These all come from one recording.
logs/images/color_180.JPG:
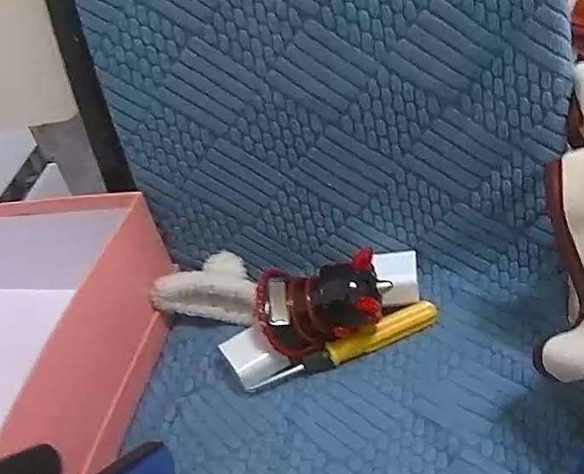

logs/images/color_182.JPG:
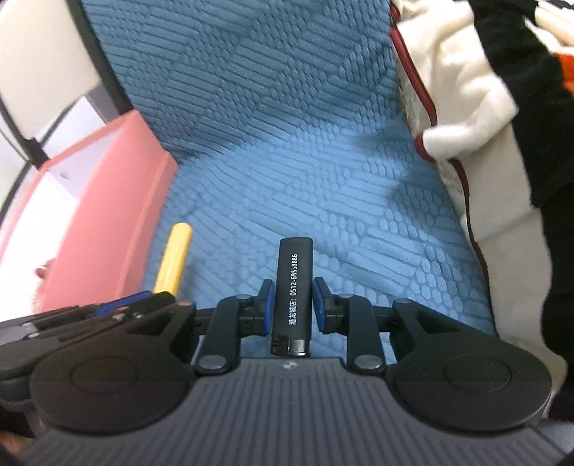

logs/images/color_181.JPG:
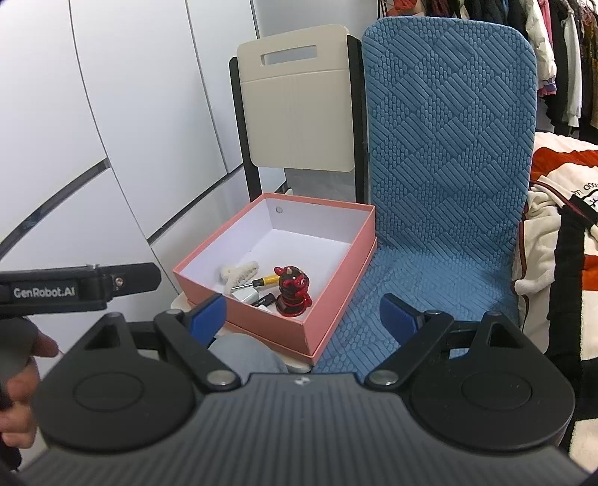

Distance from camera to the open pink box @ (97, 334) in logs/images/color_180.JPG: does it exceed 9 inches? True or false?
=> true
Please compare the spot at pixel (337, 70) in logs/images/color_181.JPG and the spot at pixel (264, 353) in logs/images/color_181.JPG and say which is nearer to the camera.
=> the spot at pixel (264, 353) in logs/images/color_181.JPG
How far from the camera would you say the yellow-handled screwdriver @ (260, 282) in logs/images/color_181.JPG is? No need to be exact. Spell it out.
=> twenty-four inches
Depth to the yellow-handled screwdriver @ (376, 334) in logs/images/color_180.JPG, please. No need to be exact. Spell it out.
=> twenty inches
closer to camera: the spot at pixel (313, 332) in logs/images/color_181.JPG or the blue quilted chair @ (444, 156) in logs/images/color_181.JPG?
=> the spot at pixel (313, 332) in logs/images/color_181.JPG
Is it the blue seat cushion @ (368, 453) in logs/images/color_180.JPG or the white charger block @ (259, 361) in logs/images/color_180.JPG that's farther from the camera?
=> the white charger block
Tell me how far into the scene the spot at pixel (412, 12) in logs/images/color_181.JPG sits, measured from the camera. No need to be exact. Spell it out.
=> forty-three inches
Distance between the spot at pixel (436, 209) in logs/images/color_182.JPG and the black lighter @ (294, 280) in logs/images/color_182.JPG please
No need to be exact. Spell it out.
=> seven inches
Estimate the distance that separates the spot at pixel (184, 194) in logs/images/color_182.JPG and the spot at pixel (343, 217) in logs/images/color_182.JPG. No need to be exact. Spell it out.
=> eight inches
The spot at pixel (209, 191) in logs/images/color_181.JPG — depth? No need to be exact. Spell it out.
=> thirty-three inches
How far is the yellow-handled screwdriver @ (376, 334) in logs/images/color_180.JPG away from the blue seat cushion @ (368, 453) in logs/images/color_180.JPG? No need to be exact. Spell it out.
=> four inches
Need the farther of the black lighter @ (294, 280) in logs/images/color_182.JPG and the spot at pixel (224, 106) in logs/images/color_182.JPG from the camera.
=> the spot at pixel (224, 106) in logs/images/color_182.JPG
